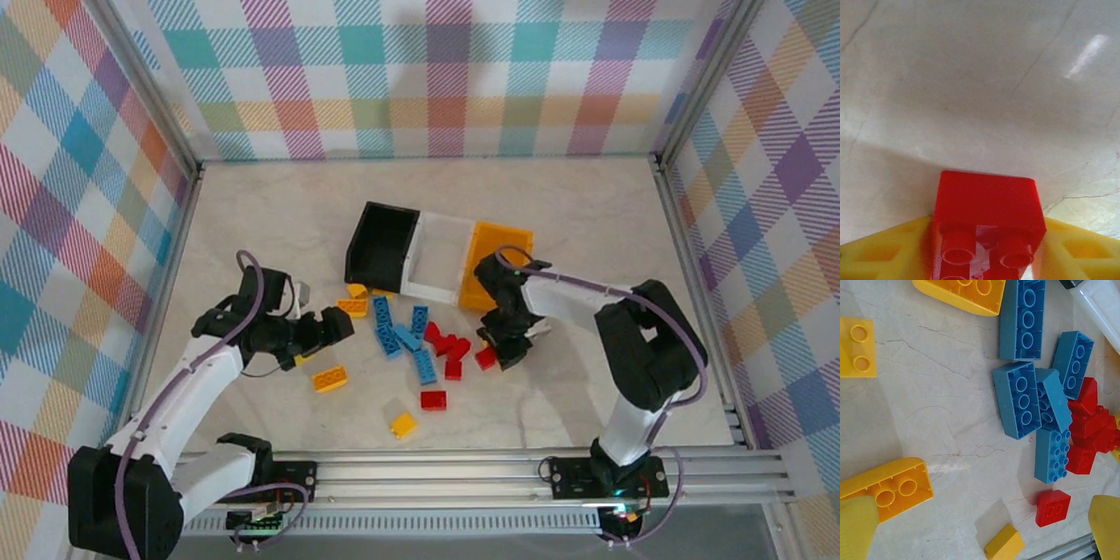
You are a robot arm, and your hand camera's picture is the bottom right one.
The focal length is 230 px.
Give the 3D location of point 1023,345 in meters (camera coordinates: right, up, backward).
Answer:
(0.036, 0.060, -0.187)

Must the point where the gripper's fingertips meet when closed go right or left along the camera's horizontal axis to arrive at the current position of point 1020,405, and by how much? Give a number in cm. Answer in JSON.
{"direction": "right", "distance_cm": 3.6}

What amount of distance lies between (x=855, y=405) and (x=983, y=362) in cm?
10.4

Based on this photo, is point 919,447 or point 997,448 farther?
point 997,448

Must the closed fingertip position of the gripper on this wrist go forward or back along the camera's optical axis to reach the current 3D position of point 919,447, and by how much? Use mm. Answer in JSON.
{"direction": "forward", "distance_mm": 88}

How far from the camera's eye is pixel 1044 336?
0.229m

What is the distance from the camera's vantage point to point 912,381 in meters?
0.166

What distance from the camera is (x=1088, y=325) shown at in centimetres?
26.2

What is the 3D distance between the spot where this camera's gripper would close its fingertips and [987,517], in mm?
163

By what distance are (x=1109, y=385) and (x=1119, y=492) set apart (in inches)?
8.83

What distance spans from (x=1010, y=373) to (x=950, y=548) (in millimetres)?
177

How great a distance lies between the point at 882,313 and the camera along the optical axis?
14.6cm

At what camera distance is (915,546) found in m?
0.199

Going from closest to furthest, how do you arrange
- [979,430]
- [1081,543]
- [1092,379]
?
1. [979,430]
2. [1092,379]
3. [1081,543]

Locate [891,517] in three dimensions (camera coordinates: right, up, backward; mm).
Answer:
(-60, -66, -156)

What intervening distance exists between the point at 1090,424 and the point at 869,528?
23.8 cm

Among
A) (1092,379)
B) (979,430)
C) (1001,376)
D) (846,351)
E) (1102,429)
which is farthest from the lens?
(1102,429)

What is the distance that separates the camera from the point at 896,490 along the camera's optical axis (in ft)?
0.520

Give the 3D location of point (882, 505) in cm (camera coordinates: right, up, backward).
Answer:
(-6.5, -5.7, -15.2)

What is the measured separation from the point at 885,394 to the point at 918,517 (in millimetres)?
108

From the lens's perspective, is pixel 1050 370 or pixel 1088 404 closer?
pixel 1050 370

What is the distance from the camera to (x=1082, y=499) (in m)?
0.347

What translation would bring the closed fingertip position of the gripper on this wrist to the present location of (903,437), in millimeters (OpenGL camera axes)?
(-59, 23, -79)

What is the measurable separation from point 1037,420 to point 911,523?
5.67 inches

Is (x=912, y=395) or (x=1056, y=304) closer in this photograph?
(x=912, y=395)

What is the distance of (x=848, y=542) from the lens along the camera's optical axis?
0.244 ft

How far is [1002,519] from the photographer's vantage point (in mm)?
256
